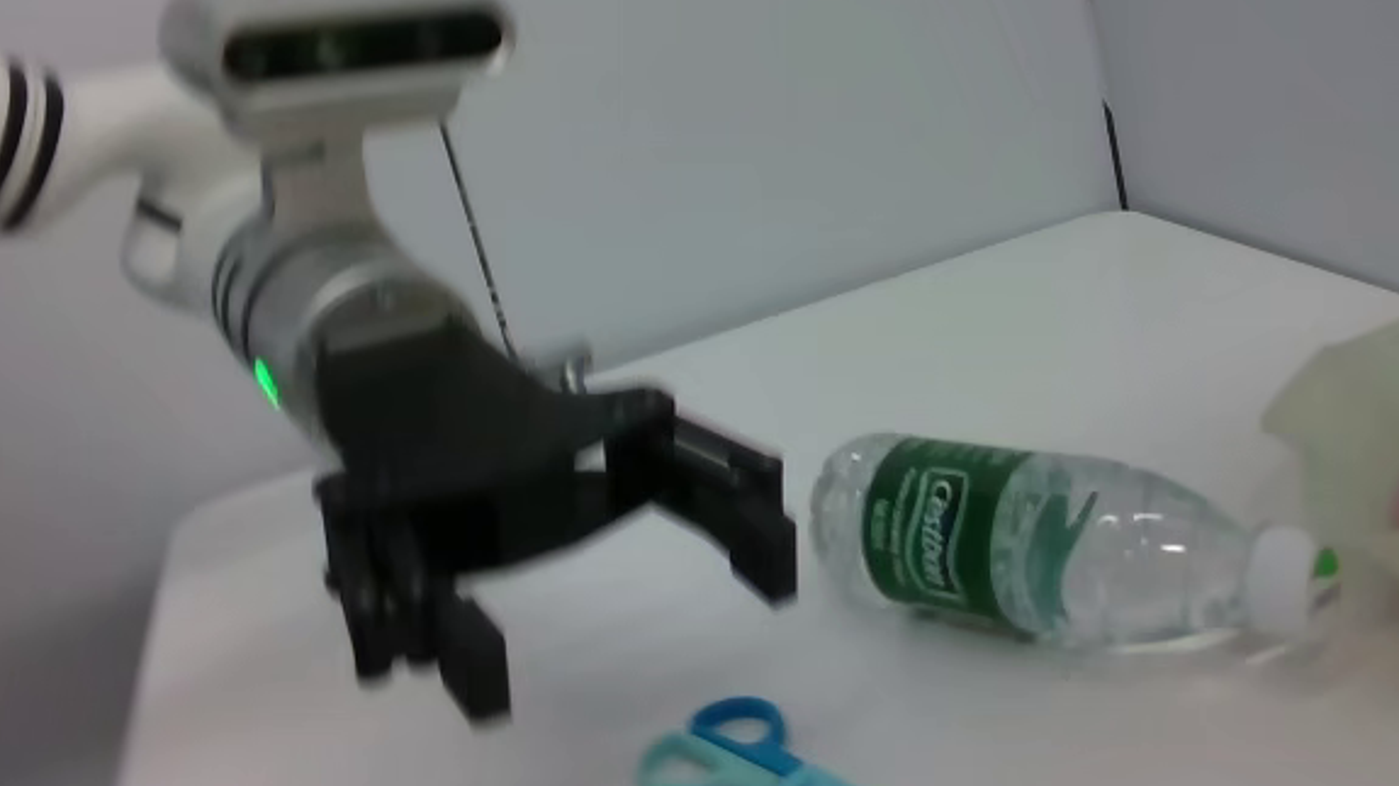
Tallying items from right to left across the image, does the bottle seen at (1083, 553) get tallied before the scissors? -> Yes
To swap the bottle seen at (1083, 553) and the scissors, which way should someone at the camera slide the bottle seen at (1083, 553), right or left? -> Left
